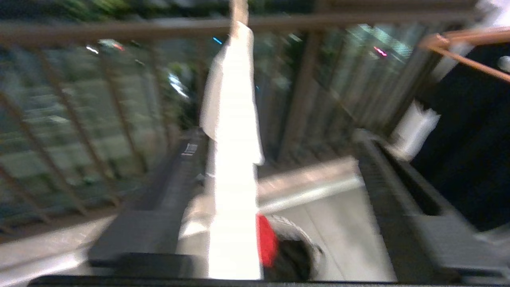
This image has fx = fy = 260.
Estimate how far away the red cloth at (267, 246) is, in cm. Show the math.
Physical size ≈ 18.5 cm
Edges: (266, 218), (268, 267)
Size in the image = √((268 − 266)² + (267 − 218)²) = 49 px
Depth = focal length × physical size / size in the image = 260 × 18.5 / 49 = 98.2 cm
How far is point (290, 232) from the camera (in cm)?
111.7
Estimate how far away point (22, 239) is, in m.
1.029
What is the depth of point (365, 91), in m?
1.208
